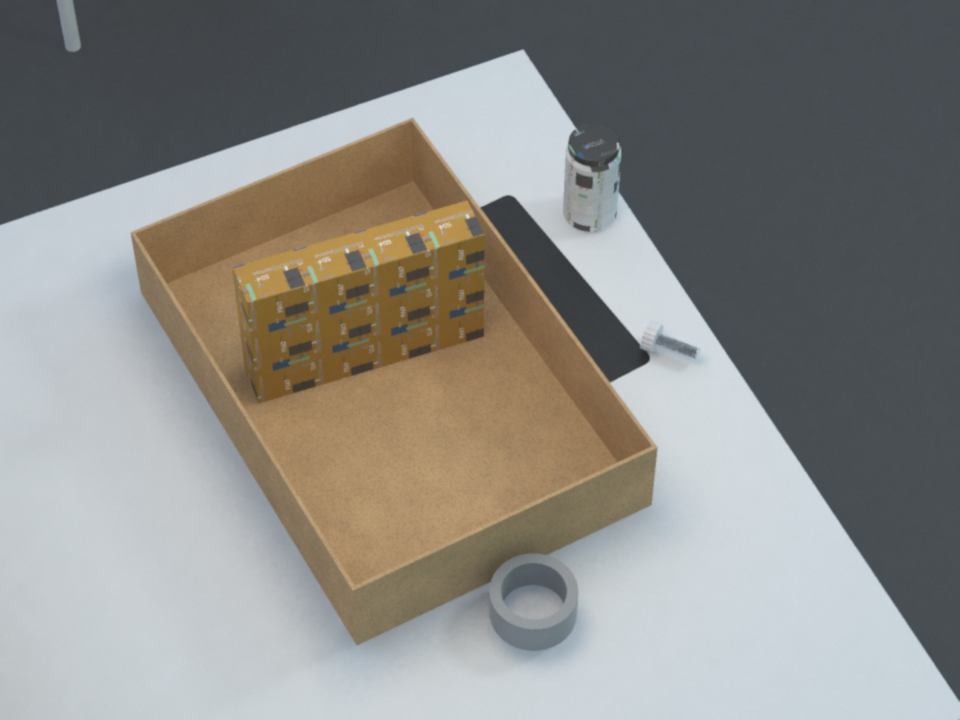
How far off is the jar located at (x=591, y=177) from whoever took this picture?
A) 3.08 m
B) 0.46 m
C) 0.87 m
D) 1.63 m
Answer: A) 3.08 m
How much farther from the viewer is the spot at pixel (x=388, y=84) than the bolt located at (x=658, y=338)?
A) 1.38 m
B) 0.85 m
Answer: A) 1.38 m
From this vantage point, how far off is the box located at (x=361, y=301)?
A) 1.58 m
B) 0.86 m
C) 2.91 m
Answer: C) 2.91 m
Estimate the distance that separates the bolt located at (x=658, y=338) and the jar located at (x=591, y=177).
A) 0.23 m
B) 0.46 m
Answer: A) 0.23 m
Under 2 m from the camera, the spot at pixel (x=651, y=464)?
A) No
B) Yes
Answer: A) No
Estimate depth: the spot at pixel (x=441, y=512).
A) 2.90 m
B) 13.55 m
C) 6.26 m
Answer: A) 2.90 m
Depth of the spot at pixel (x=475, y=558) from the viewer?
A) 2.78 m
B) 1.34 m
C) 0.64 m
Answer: A) 2.78 m
